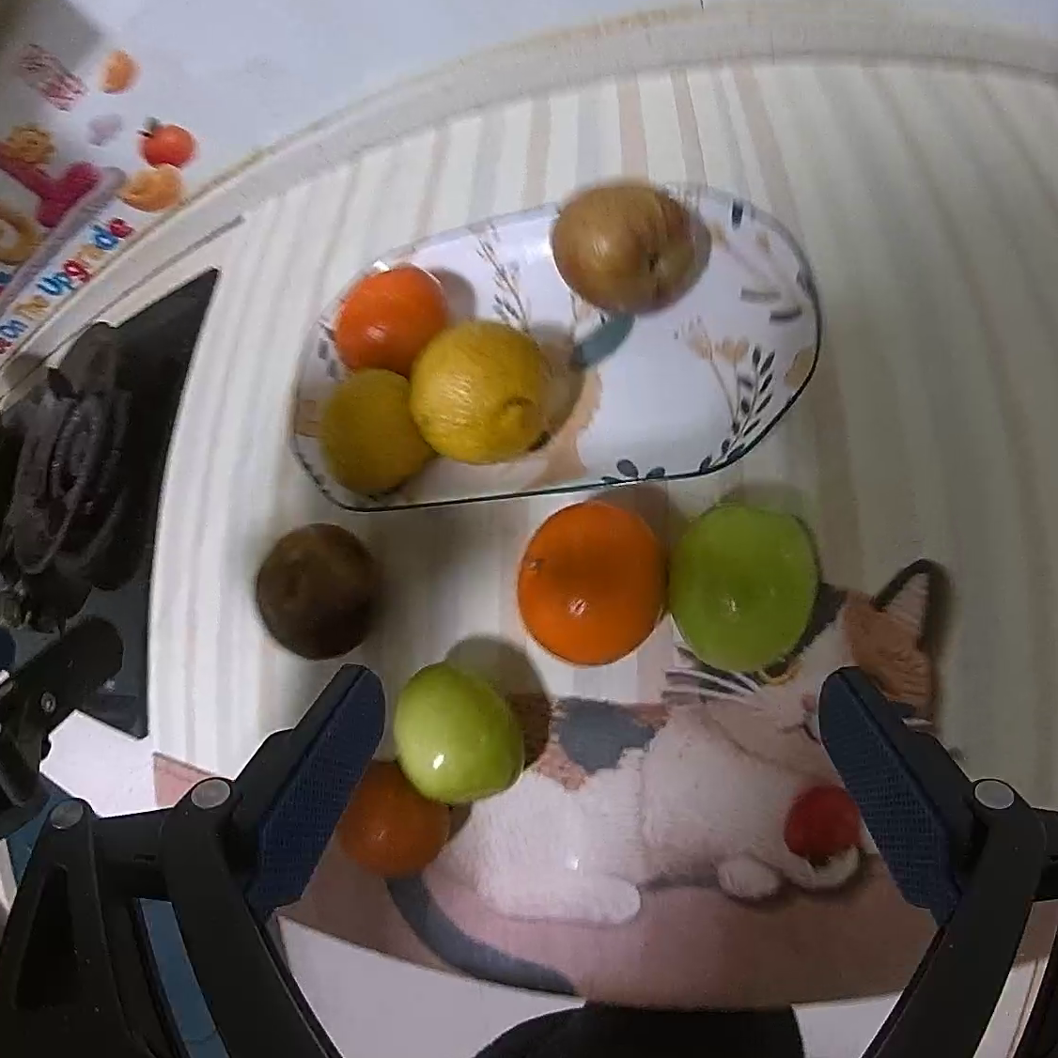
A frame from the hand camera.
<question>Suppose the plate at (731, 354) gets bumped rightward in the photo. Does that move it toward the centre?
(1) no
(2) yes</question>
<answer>(1) no</answer>
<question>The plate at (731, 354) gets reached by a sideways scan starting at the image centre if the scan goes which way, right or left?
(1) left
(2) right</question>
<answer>(2) right</answer>
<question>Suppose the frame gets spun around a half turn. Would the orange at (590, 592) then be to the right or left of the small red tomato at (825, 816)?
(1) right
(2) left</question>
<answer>(1) right</answer>
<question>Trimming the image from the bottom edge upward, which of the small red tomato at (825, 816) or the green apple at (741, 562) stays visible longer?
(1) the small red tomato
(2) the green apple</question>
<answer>(2) the green apple</answer>
